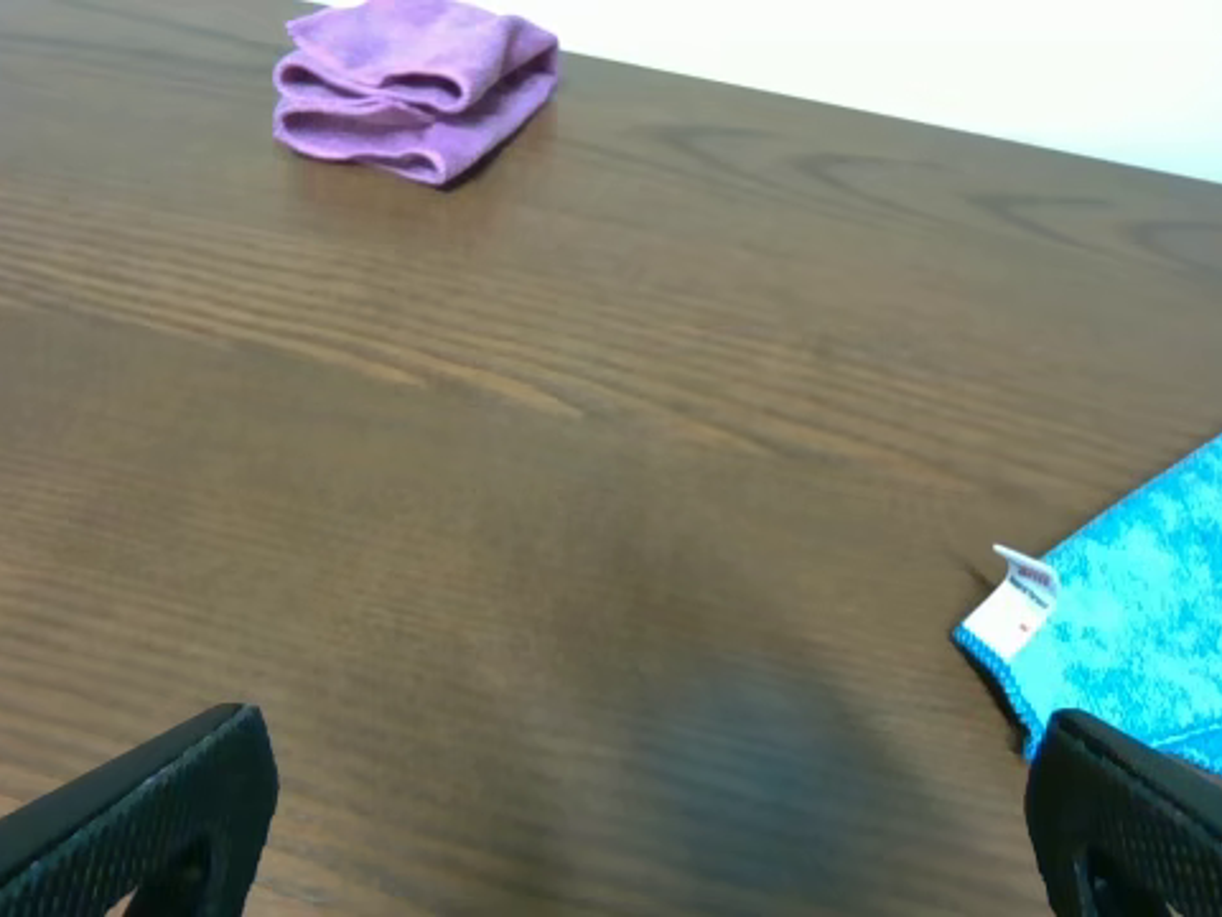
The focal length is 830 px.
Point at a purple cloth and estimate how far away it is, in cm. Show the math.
Location: (416, 77)
Edges: (286, 56), (532, 113)
Apparent size = √((532 - 286)² + (113 - 56)²) = 253 px
Actual size ≈ 12.8 cm
Distance = focal length × actual size / apparent size = 830 × 12.8 / 253 = 42.0 cm
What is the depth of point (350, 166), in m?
0.424
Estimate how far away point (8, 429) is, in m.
0.279
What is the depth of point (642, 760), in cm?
23.3
